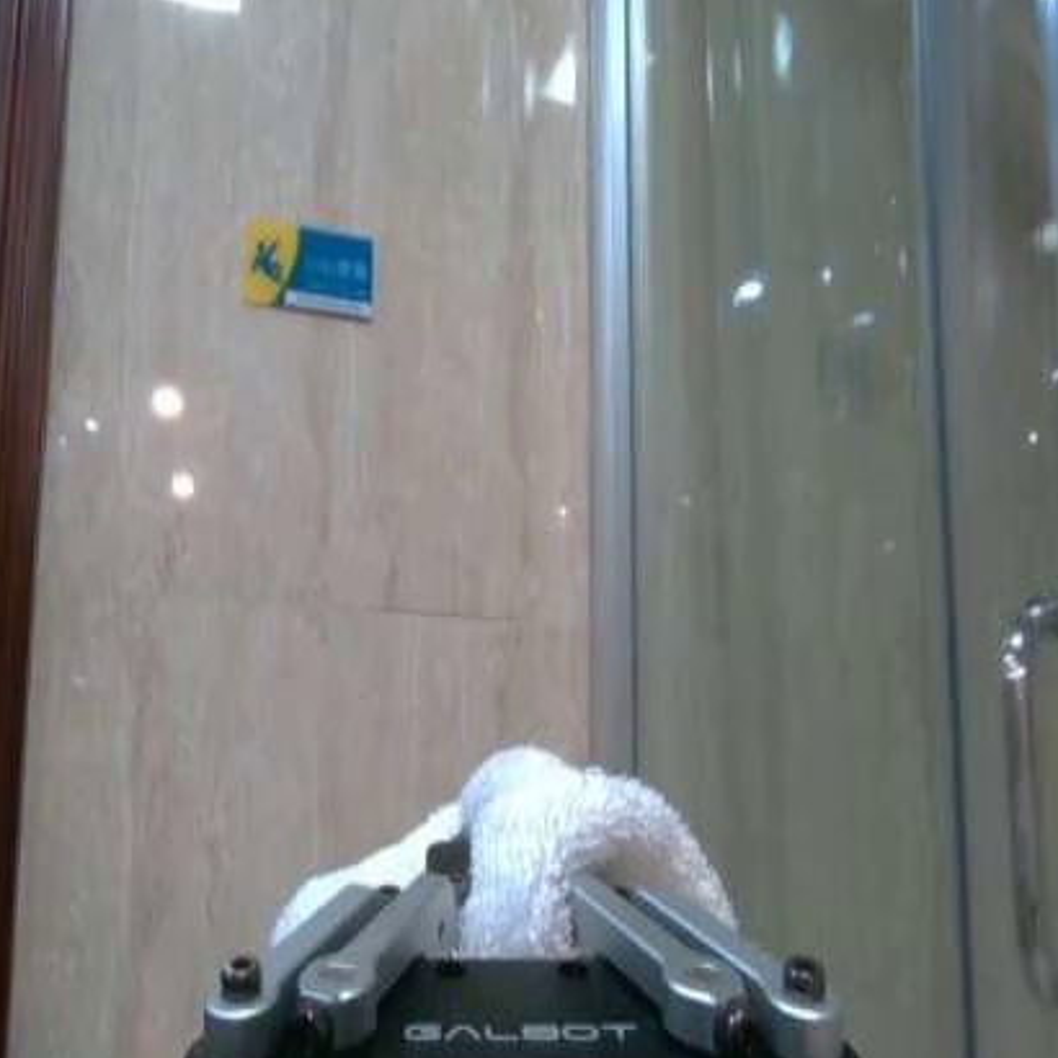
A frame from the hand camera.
the sticker located at column 300, row 267 end-to-end length: 118 millimetres.
